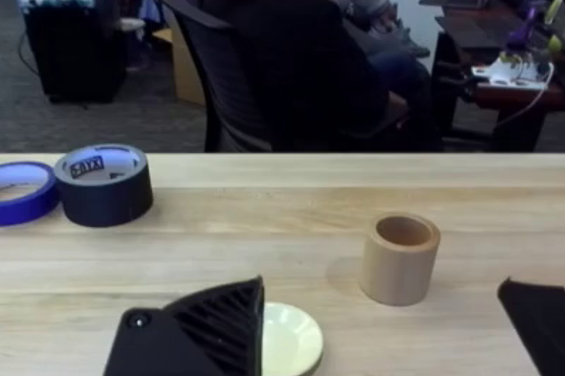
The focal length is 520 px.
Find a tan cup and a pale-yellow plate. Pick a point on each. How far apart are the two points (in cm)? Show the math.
Tan cup: pixel (399, 260), depth ≈ 40.3 cm
Pale-yellow plate: pixel (286, 342), depth ≈ 39.1 cm
Gap in the image plane ≈ 10.9 cm
Depth gap = 40.3 − 39.1 = 1.2 cm
Straight-line distance = √(gap in the image plane² + depth gap²) = √(10.9² + 1.2²) = 11.0 cm
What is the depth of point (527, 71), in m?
1.196
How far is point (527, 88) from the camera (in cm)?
115.9
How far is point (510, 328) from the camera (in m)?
0.411
